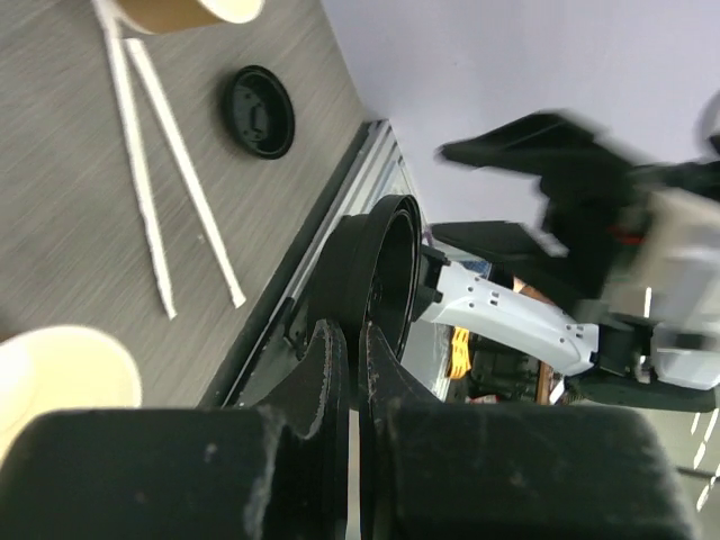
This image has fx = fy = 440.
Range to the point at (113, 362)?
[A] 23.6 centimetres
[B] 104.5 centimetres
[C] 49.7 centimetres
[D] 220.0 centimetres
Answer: A
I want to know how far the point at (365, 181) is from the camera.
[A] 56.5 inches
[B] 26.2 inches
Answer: B
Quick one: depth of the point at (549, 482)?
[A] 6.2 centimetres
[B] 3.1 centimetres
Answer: B
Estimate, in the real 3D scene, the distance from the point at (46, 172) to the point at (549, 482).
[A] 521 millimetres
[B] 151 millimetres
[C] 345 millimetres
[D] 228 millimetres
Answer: C
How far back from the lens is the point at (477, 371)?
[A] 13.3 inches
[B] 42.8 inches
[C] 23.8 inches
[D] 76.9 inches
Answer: B
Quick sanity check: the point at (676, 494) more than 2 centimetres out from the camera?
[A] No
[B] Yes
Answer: B
